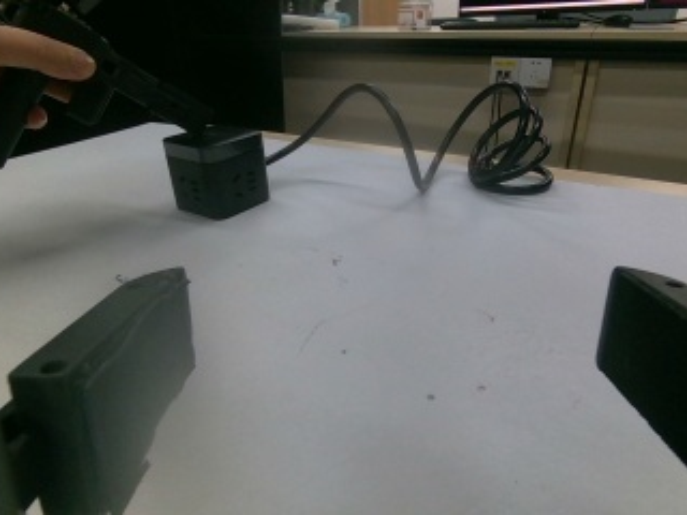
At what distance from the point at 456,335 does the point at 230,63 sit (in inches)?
48.39

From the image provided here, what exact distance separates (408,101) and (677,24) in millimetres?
762

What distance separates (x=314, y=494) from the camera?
0.153 metres

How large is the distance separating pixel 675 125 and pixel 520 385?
1.409 meters

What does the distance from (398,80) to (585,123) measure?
0.589m

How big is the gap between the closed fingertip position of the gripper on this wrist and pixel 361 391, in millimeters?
93

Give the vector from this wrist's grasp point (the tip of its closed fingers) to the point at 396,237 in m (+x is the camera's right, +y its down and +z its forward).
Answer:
(0.025, -0.022, 0.206)

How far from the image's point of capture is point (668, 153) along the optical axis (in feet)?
4.213

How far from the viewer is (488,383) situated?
0.193 meters

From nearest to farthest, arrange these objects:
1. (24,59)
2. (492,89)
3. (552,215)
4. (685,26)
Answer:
(24,59) → (552,215) → (492,89) → (685,26)

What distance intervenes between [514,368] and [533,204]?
0.641ft

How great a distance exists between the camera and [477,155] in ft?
1.341

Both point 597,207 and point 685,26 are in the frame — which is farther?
point 685,26

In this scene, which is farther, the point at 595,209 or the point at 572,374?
the point at 595,209

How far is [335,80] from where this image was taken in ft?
5.351

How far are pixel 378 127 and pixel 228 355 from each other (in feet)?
4.787

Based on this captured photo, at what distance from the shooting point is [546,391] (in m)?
0.187

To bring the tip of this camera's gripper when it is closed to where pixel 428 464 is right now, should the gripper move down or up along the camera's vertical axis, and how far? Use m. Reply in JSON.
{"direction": "down", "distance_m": 0.063}

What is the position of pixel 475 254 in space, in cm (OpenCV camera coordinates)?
(8.3, -0.2, 29.1)

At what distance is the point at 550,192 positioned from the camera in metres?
0.377

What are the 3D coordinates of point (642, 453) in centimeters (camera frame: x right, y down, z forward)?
(10.5, 6.9, 15.9)

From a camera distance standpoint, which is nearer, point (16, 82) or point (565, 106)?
point (16, 82)

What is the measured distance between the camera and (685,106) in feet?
3.995

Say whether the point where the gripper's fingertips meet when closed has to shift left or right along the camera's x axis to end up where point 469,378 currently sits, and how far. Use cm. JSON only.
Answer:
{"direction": "right", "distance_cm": 4.2}

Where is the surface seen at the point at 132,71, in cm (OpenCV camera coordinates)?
(-13.3, -11.7, 29.4)

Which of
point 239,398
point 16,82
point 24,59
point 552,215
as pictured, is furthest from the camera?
point 552,215

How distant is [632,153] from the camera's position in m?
1.328
